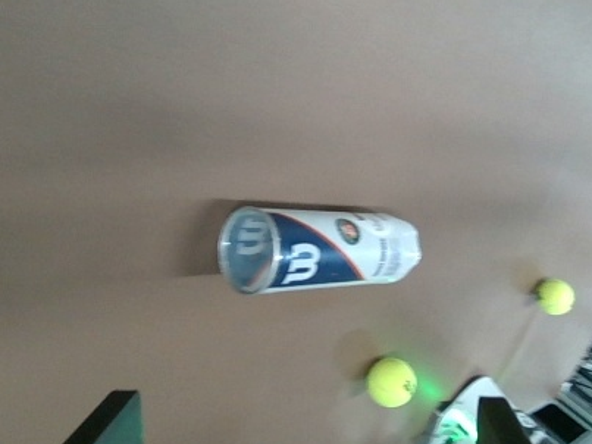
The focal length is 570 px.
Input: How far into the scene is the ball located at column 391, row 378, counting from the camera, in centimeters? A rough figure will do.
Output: 78 cm
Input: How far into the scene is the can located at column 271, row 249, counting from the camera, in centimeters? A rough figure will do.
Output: 48 cm
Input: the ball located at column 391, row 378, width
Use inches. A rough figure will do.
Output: 3 in
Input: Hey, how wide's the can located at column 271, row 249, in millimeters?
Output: 70 mm
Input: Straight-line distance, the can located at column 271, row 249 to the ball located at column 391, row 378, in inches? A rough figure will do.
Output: 15 in
